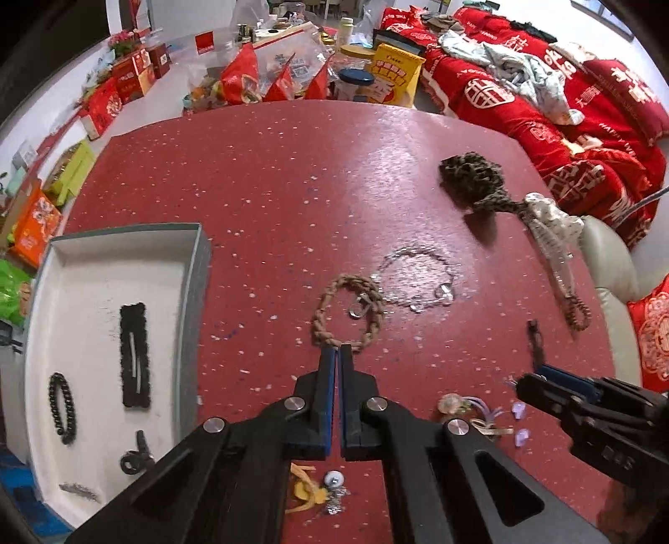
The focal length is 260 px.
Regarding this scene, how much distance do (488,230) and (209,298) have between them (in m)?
0.290

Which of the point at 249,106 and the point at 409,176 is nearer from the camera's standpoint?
the point at 409,176

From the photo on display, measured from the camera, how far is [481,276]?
226mm

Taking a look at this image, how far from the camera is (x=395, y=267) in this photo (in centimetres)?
21.5

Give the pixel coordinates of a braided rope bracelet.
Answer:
[349, 310]

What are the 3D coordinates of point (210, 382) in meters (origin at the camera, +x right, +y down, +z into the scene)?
(-0.090, 0.068, 0.159)

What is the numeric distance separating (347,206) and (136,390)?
0.239m

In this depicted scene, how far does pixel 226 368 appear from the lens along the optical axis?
0.540ft

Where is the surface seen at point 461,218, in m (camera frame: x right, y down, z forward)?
(0.136, -0.074, 0.252)

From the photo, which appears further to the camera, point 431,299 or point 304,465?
point 431,299

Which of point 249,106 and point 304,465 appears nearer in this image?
point 304,465

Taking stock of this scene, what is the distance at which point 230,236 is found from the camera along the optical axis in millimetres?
205

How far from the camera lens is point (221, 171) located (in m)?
0.232

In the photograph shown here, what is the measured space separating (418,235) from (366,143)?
13.9 centimetres

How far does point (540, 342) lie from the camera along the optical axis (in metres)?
0.203

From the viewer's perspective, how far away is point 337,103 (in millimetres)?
310

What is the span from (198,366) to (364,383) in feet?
0.437

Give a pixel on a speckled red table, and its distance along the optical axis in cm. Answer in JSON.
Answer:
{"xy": [292, 176], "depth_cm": 24.0}

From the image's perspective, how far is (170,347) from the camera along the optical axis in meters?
0.159

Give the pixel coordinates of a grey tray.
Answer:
(104, 293)
